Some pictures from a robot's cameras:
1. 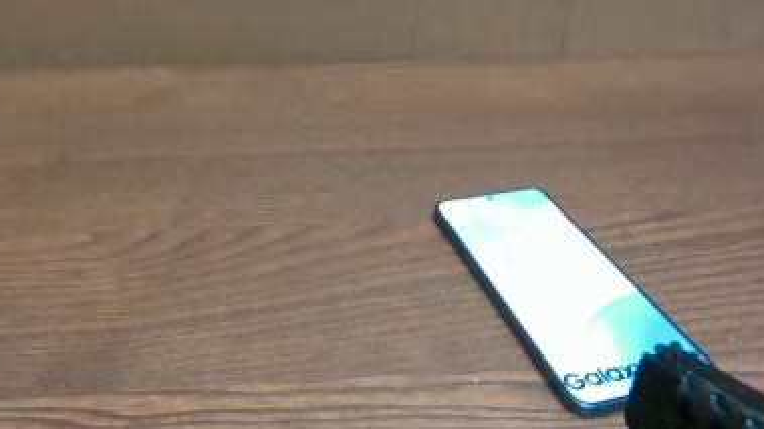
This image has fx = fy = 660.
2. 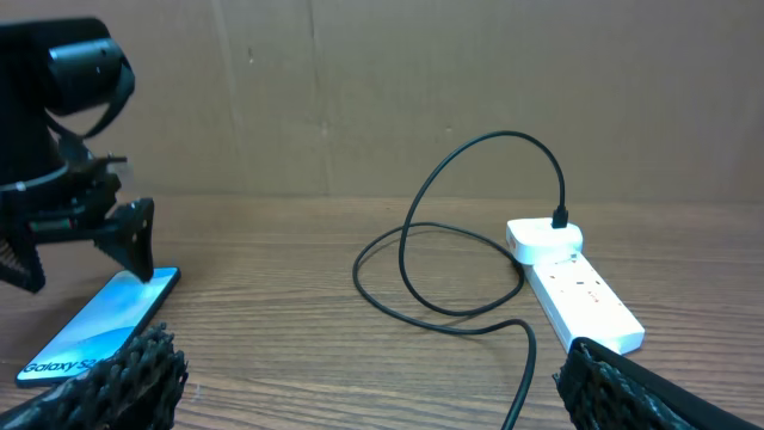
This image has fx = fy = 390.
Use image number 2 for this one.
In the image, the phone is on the left.
